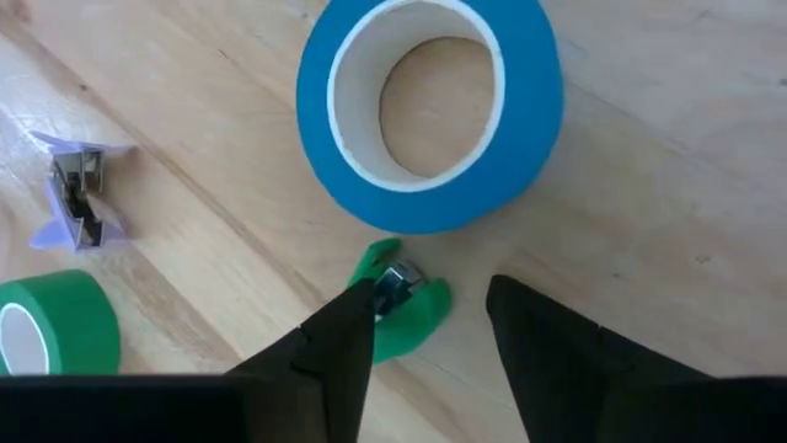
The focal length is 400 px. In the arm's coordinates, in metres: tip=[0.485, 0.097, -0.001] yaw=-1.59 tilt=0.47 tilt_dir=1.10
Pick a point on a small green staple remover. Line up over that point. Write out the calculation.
Small green staple remover: pixel (400, 308)
Where the gripper would land: (433, 292)
Offset right in the picture ≈ -0.008 m
Offset up in the picture ≈ -0.004 m
Picture right, in the arm's axes = (cos(yaw), sin(yaw)) = (cos(-1.59), sin(-1.59)) = (-0.019, -1.000)
Picture up, in the arm's axes = (-sin(yaw), cos(yaw)) = (1.000, -0.019)
Move = offset right * picture right + offset up * picture up = -0.008 * (-0.019, -1.000) + (-0.004) * (1.000, -0.019) = (-0.004, 0.008) m
Goal = tip + move = (0.485, 0.097) + (-0.004, 0.008) = (0.481, 0.105) m
Distance to move = sqrt((-0.004)^2 + 0.008^2) = 0.009 m
Lined up before moving (within 0.02 m)? 0.009 < 0.02, so yes
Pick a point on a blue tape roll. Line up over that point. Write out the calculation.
Blue tape roll: pixel (431, 111)
Where the gripper would land: (433, 292)
Offset right in the picture ≈ -0.002 m
Offset up in the picture ≈ 0.048 m
Picture right, in the arm's axes = (cos(yaw), sin(yaw)) = (cos(-1.59), sin(-1.59)) = (-0.019, -1.000)
Picture up, in the arm's axes = (-sin(yaw), cos(yaw)) = (1.000, -0.019)
Move = offset right * picture right + offset up * picture up = -0.002 * (-0.019, -1.000) + 0.048 * (1.000, -0.019) = (0.048, 0.001) m
Goal = tip + move = (0.485, 0.097) + (0.048, 0.001) = (0.533, 0.098) m
Distance to move = sqrt(0.048^2 + 0.001^2) = 0.048 m
Lined up before moving (within 0.02 m)? 0.048 >= 0.02, so no
